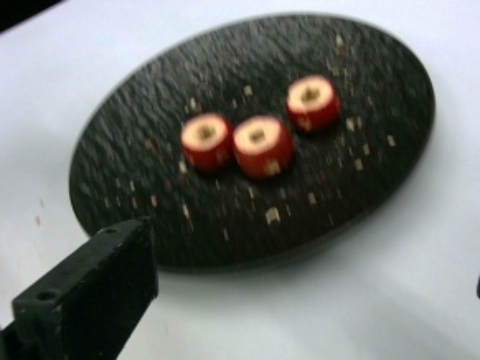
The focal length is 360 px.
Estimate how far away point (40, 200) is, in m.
0.234
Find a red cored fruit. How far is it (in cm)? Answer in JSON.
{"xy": [264, 149], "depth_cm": 17.4}
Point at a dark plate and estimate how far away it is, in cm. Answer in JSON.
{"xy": [235, 223], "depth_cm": 17.1}
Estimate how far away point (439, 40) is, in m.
0.245
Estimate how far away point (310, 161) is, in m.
0.188
